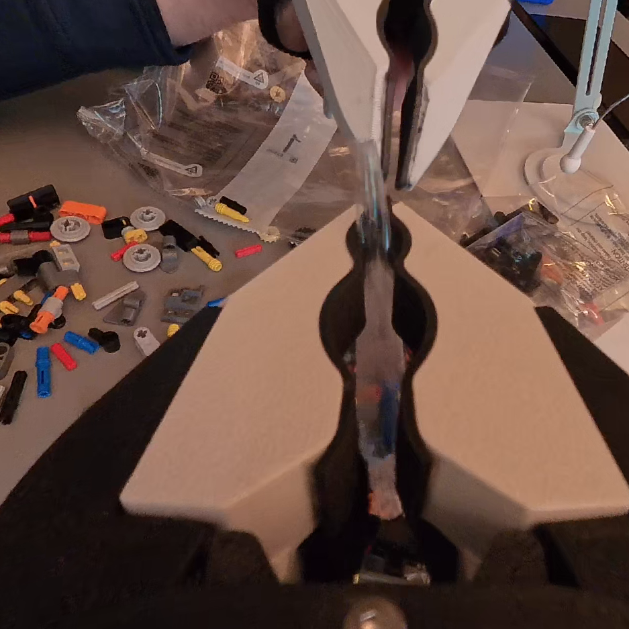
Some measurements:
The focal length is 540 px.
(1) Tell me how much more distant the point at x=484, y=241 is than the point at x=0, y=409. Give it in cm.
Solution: 5.7 cm more distance.
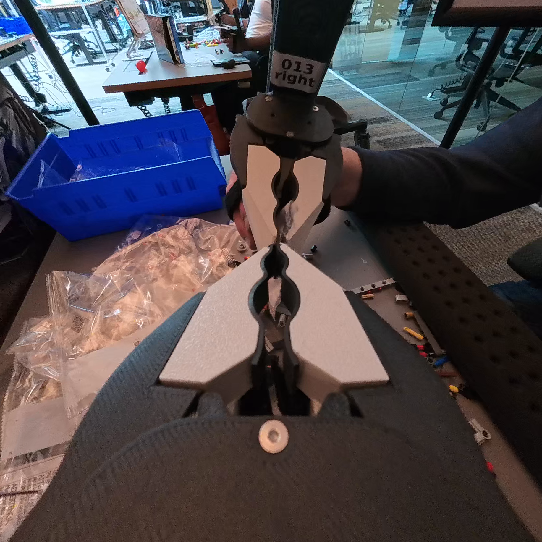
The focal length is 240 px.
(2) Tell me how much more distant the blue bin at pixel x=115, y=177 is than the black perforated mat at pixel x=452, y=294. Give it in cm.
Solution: 6.6 cm more distance.
